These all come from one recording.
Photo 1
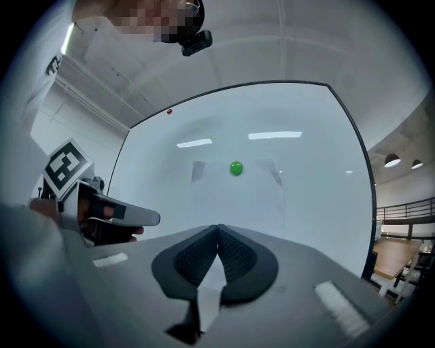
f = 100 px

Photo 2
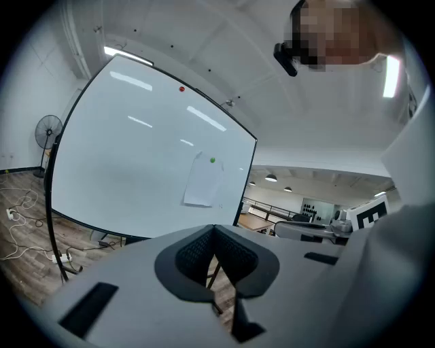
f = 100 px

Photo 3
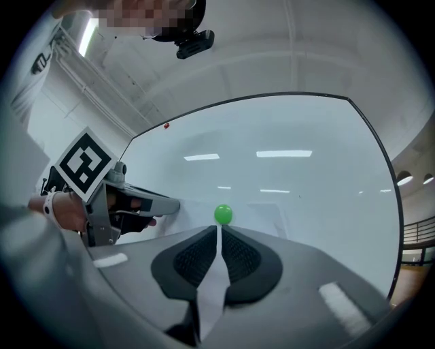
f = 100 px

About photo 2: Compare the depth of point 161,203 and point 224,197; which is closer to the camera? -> In the comparison between point 161,203 and point 224,197, the closer to the camera is point 161,203.
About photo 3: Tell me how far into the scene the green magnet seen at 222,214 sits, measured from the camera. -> The distance between the camera and the green magnet seen at 222,214 comes out to 15.1 centimetres.
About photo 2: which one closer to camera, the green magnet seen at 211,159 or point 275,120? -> Between the green magnet seen at 211,159 and point 275,120, the lens is nearest to the green magnet seen at 211,159.
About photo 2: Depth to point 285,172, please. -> Point 285,172 has a depth from the camera of 464.8 centimetres.
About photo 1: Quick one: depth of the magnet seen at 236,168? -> From the lens, the magnet seen at 236,168 is about 23.0 centimetres away.
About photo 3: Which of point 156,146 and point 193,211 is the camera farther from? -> Between point 156,146 and point 193,211, the object deeper in the scene is point 156,146.
